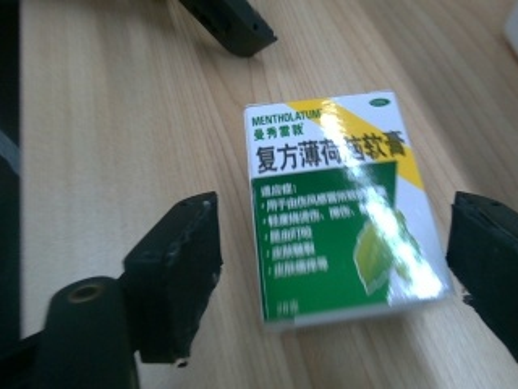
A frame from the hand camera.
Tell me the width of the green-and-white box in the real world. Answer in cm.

4.4 cm

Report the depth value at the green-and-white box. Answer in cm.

8.6 cm

